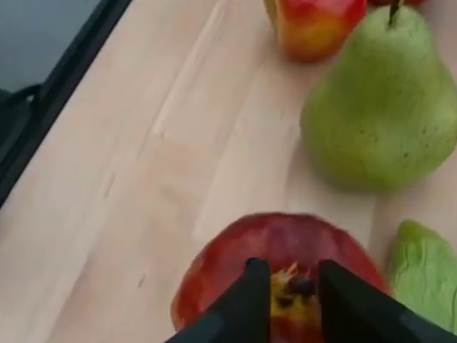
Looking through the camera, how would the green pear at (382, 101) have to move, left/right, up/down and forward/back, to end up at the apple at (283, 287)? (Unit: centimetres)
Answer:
left: 4.4 cm, then down: 6.5 cm, then back: 5.2 cm
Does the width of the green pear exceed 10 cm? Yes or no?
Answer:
no
